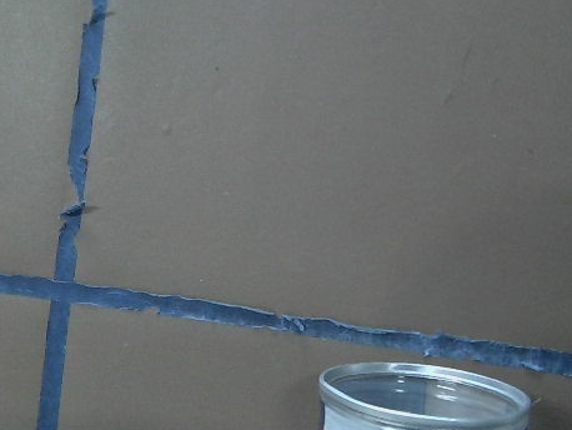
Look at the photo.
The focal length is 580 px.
Input: Now find how far pixel (282, 274) is from pixel (311, 129). Report lengths in mm. Answer in JSON.
Output: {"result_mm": 66}
Input: How much distance separates the camera from pixel (49, 323), in mm? Answer in JSON.
Output: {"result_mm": 275}
Input: Tell me the distance from the viewpoint to pixel (316, 296). Report lengths in mm. Answer in JSON.
Output: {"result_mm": 255}
Input: How far is pixel (282, 274) from me, looking through this camera, in mm? Answer in JSON.
Output: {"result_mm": 258}
Input: Work out how far pixel (41, 424) is from the camera's viewpoint. Report lengths in mm. Answer in JSON.
Output: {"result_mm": 272}
Input: Checking: how far is pixel (152, 395) from my camera right now, in mm? Answer in JSON.
Output: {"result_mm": 264}
Input: Quick sanity check: pixel (311, 129) more than 600 millimeters out from the camera? Answer in JSON.
Output: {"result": false}
Input: Say the depth of pixel (69, 225). Report lengths in mm. Answer in JSON.
Output: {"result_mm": 276}
